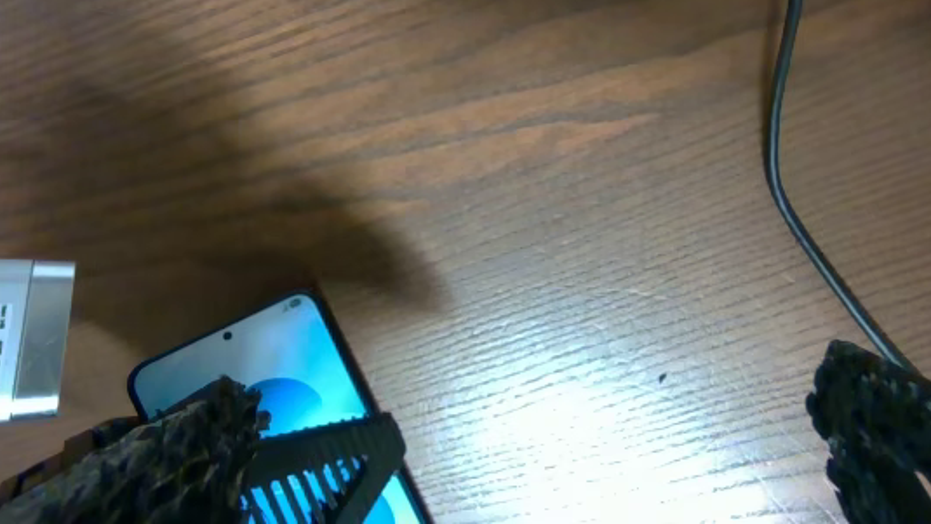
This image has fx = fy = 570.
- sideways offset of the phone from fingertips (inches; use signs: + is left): 3.9
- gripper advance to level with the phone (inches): 4.6
